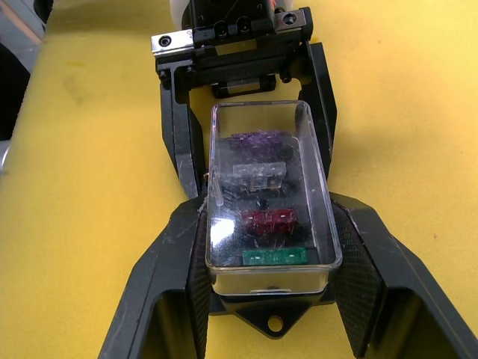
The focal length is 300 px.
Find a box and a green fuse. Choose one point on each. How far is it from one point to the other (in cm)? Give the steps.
Box: pixel (272, 242), depth ≈ 8.1 cm
Green fuse: pixel (284, 256), depth ≈ 7.8 cm
Offset across the image ≈ 0.4 cm
Depth offset = 8.1 − 7.8 = 0.3 cm
Distance = √(offset across the image² + depth offset²) = √(0.4² + 0.3²) = 0.5 cm
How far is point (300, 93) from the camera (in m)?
0.143
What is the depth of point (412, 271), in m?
0.061
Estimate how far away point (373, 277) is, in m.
0.061
